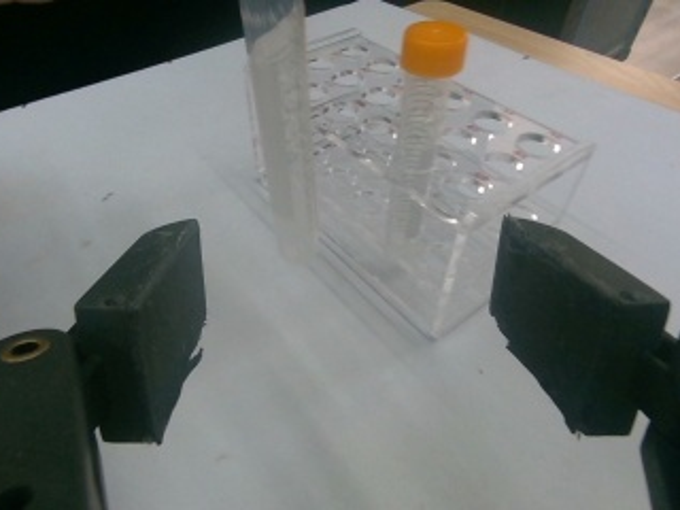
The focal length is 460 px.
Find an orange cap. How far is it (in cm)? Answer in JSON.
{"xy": [434, 47], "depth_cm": 14.4}
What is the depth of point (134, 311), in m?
0.07
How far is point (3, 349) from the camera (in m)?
0.07
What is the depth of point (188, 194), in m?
0.28
